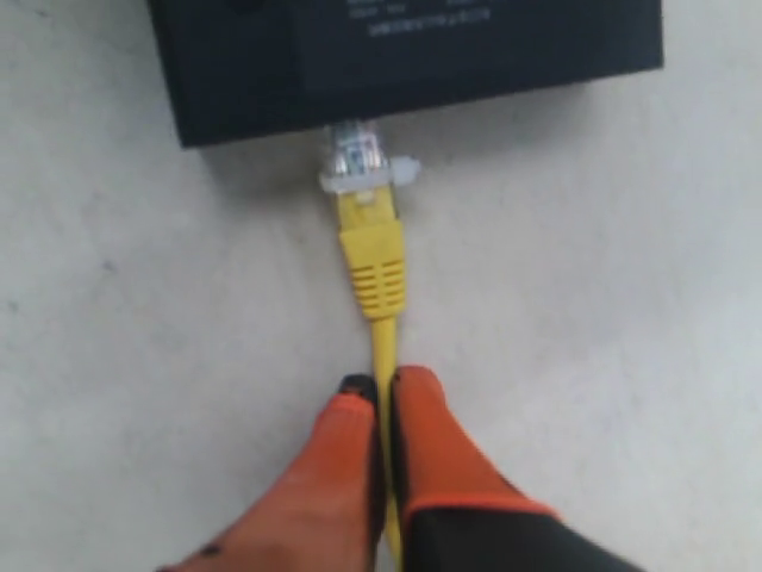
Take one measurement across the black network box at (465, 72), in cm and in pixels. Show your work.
True span ≈ 7.5 cm
Opposite edges: (166, 72), (632, 72)
Span in pixels = 632 - 166 = 466 px
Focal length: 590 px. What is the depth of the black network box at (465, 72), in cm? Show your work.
Depth = focal length · true span / span in pixels = 590 · 7.5 / 466 = 9.5 cm
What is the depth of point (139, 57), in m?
0.104
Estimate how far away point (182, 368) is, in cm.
11.7
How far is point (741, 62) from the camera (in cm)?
13.0
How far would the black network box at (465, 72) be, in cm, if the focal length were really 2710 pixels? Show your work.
Depth = focal length · true span / span in pixels = 2710 · 7.5 / 466 = 43.6 cm
